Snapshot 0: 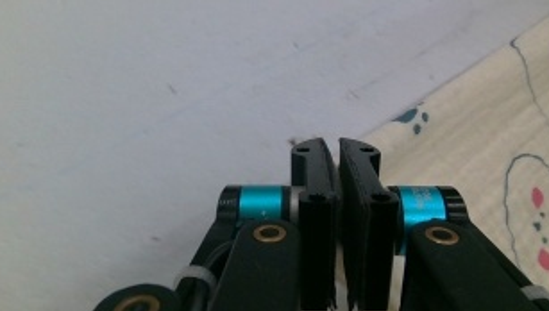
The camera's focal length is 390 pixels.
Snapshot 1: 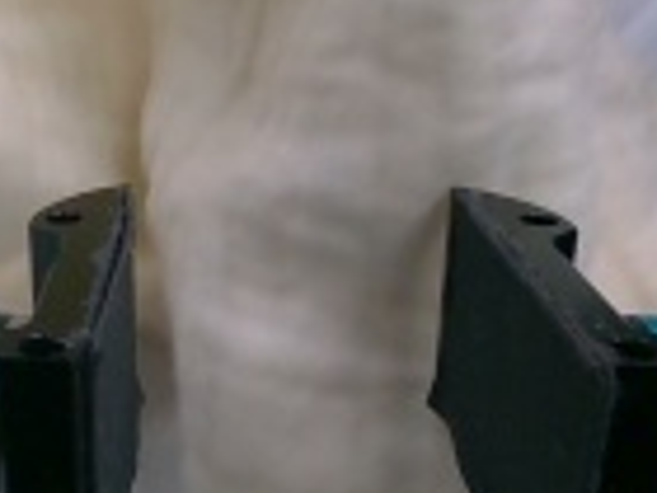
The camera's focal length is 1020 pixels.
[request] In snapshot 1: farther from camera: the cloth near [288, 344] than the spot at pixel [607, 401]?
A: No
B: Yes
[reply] B
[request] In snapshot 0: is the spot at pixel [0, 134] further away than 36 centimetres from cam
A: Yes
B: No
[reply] B
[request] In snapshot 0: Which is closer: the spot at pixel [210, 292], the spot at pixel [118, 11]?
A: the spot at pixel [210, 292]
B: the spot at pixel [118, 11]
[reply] A
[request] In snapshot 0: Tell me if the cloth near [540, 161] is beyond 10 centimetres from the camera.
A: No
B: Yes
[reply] B
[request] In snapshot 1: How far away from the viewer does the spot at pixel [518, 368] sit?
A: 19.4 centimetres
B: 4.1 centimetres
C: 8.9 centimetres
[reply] C
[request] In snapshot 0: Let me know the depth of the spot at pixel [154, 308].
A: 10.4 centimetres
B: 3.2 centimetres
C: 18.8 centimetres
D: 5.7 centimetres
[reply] D
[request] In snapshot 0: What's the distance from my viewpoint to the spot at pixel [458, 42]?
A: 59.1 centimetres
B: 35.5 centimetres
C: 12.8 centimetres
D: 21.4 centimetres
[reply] D
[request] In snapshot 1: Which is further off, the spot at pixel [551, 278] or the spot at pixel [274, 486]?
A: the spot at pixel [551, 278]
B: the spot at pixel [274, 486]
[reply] B
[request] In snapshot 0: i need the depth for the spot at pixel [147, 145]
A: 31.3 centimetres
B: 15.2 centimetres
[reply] B
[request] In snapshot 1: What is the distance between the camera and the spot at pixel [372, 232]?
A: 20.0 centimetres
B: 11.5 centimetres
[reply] B
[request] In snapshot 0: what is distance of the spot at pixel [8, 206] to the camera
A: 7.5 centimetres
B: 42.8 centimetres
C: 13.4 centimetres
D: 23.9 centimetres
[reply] C
